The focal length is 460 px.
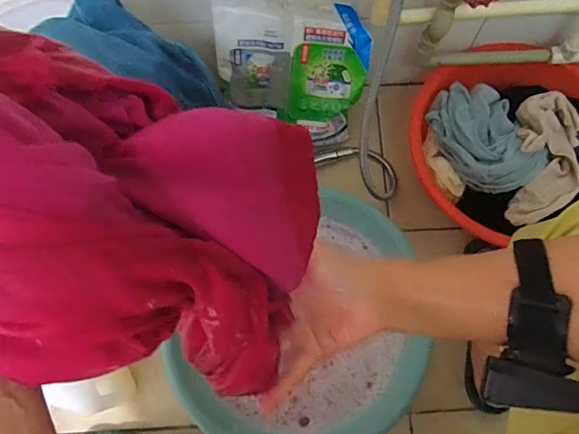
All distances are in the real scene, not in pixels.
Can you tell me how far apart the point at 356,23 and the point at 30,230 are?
26.44 inches

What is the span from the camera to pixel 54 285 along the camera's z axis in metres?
0.16

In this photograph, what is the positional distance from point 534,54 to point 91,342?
0.81m

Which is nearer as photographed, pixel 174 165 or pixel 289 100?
pixel 174 165

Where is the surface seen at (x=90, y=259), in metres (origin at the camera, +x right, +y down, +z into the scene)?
(-0.072, 0.015, 0.170)

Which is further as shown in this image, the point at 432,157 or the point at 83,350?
the point at 432,157

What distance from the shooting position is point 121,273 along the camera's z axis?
0.598ft

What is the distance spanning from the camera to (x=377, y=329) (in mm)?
356

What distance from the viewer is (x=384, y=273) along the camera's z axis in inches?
13.55

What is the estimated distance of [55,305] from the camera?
0.537 ft

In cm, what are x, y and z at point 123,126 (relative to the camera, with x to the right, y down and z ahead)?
(-8.3, -4.6, 23.3)

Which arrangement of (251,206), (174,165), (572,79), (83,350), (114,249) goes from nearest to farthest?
(114,249)
(83,350)
(174,165)
(251,206)
(572,79)

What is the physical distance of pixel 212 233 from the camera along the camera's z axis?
0.26m

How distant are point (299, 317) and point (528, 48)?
2.130 feet

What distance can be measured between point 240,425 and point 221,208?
504 millimetres

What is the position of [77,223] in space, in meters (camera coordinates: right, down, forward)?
(-0.076, 0.002, 0.169)

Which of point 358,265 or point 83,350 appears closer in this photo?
point 83,350

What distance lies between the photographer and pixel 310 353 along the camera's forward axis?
38.0 centimetres

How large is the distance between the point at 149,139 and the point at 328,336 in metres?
0.23

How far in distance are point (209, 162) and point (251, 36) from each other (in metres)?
0.55

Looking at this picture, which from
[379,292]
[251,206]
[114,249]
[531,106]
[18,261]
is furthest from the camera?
[531,106]

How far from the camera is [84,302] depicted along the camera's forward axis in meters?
0.17

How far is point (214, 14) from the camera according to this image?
70.2 centimetres
